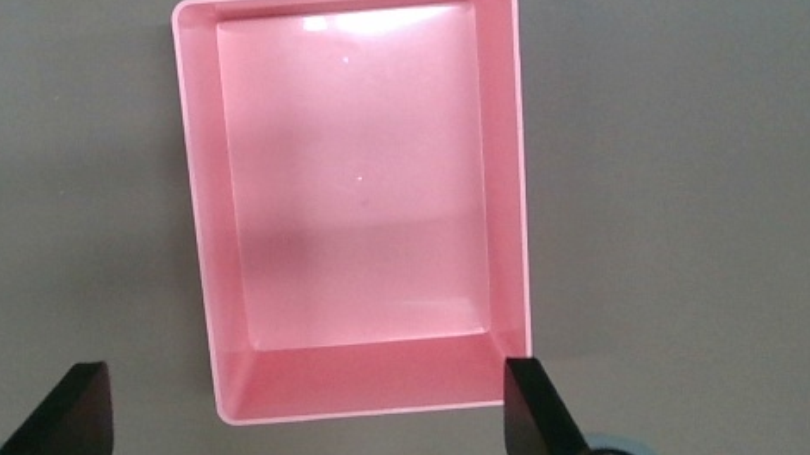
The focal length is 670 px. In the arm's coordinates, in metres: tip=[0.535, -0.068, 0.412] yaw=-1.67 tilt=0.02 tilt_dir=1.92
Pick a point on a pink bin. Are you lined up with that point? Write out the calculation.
Pink bin: pixel (354, 133)
Spot straight below the gripper: (343, 137)
Offset right in the image ≈ 0.010 m
Offset up in the image ≈ 0.003 m
Image right, in the arm's axes = (cos(yaw), sin(yaw)) = (cos(-1.67), sin(-1.67)) = (-0.099, -0.995)
Image up, in the arm's axes = (-sin(yaw), cos(yaw)) = (0.995, -0.099)
Move = offset right · image right + offset up · image up = 0.010 · (-0.099, -0.995) + 0.003 · (0.995, -0.099) = (0.002, -0.010) m
New position = tip + move = (0.535, -0.068) + (0.002, -0.010) = (0.537, -0.078) m
Length of the move = √(0.002² + (-0.010)²) = 0.010 m
Lined up (within 0.02 m)? 0.010 < 0.02, so yes
